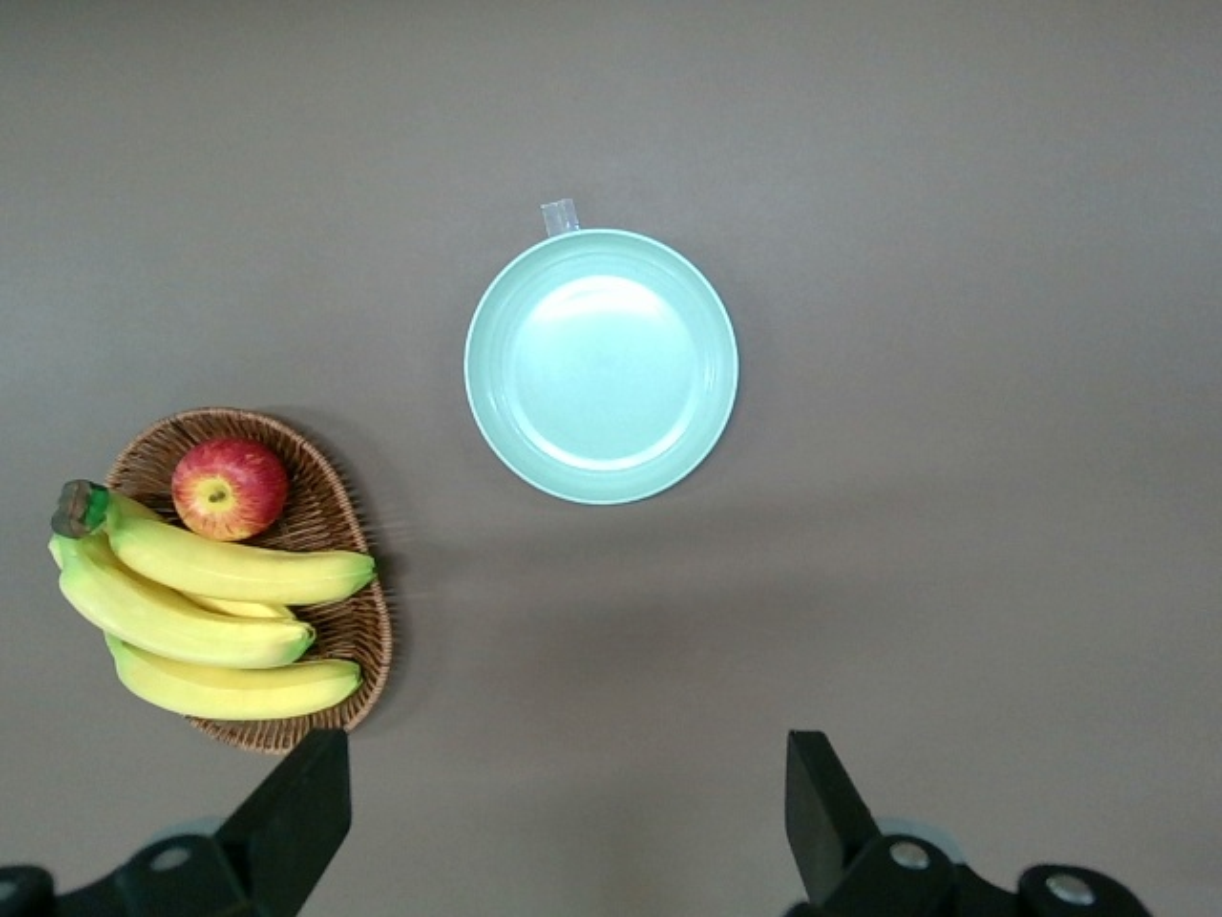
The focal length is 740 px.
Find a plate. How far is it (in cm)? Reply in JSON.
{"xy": [600, 363], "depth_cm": 55.2}
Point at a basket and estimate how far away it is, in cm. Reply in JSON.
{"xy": [319, 520], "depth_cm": 57.5}
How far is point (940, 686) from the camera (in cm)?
58.2
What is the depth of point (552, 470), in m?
0.56
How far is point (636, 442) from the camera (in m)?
0.56
